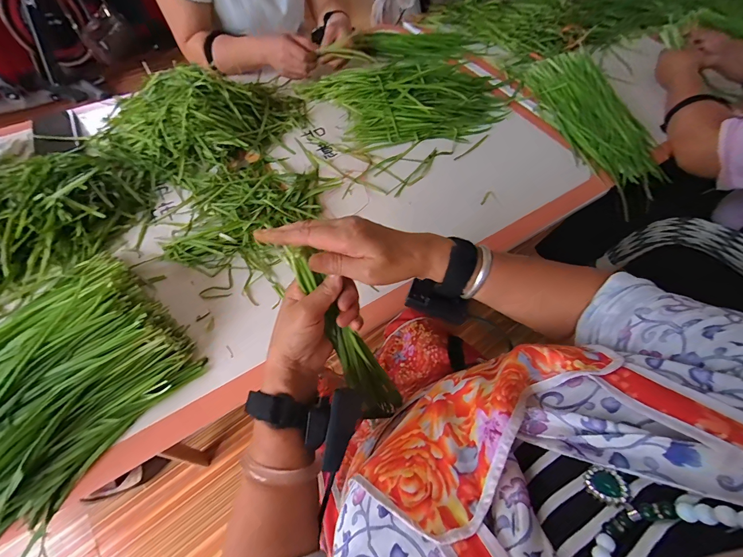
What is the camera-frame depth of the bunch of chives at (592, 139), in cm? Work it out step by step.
Edges: (538, 60), (650, 199)
Physical size across the line of sight ≈ 38.1 cm
Size in pixels = √((650 - 538)² + (199 - 60)²) = 179 px
Focal length ≈ 320 px
Depth = focal length · physical size / size in pixels = 320 · 38.1 / 179 = 68.1 cm
